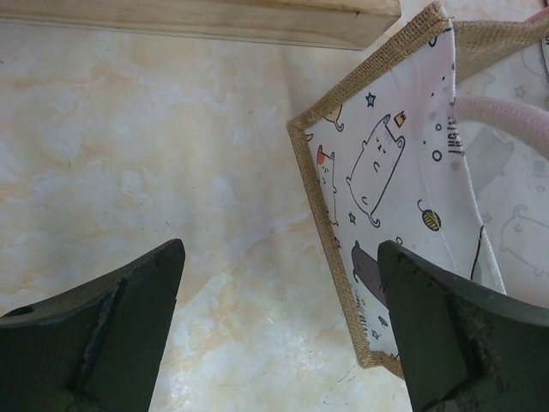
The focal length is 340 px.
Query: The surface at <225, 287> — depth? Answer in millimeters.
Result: It's about 250 mm away.
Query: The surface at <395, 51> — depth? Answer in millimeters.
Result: Looks like 170 mm.
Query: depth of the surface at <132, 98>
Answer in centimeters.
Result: 24.4 cm, roughly.
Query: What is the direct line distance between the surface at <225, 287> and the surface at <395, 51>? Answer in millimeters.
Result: 190 mm
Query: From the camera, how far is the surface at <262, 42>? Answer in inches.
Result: Looks like 11.4 in.
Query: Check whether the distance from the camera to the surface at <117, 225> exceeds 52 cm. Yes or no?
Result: No
